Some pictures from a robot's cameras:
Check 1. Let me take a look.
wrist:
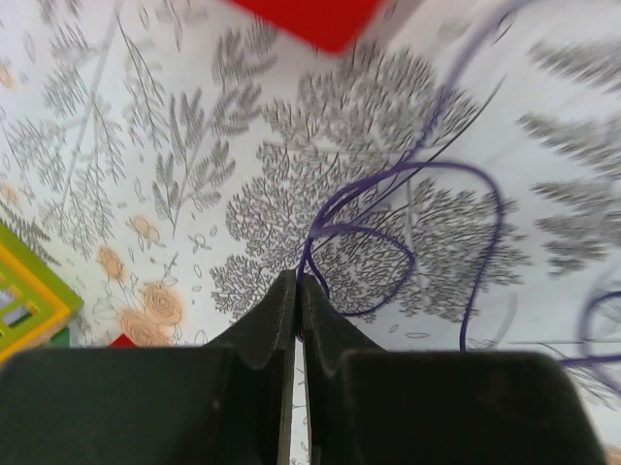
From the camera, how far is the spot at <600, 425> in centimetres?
14 cm
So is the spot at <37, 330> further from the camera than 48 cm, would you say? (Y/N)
N
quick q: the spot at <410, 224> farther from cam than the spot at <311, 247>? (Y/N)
N
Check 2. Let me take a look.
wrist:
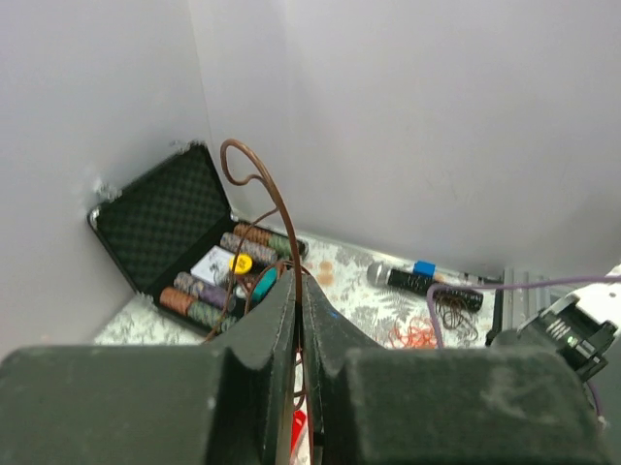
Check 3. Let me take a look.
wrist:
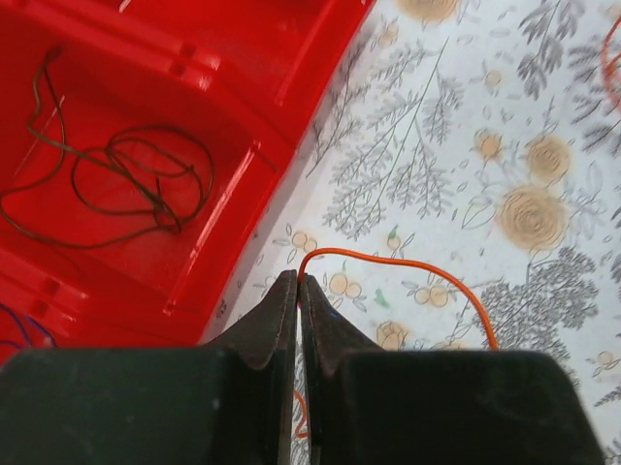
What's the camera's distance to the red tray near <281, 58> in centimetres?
26 cm
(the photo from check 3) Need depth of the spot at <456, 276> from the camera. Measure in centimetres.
23 cm
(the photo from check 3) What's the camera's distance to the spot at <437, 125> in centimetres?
25 cm
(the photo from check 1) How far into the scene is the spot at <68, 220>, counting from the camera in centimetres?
22 cm
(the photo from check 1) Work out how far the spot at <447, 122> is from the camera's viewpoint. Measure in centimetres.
12 cm
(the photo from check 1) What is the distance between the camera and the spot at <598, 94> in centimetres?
10 cm
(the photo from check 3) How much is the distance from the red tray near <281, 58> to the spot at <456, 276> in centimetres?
18 cm
